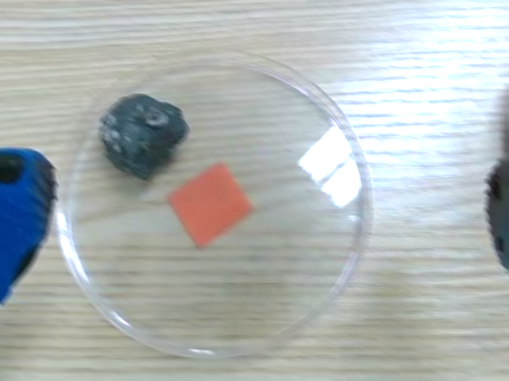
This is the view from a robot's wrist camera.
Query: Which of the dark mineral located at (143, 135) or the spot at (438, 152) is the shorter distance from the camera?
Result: Looks like the dark mineral located at (143, 135).
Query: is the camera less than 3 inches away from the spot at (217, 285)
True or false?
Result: false
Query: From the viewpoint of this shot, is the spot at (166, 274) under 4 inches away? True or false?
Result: false
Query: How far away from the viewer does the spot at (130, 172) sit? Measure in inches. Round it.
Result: Depth: 6 inches.
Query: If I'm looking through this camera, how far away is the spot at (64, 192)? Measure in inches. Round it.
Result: Approximately 7 inches.
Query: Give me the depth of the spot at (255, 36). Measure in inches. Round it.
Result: Somewhere near 7 inches.
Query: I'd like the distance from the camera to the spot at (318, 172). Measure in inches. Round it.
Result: I'd estimate 7 inches.
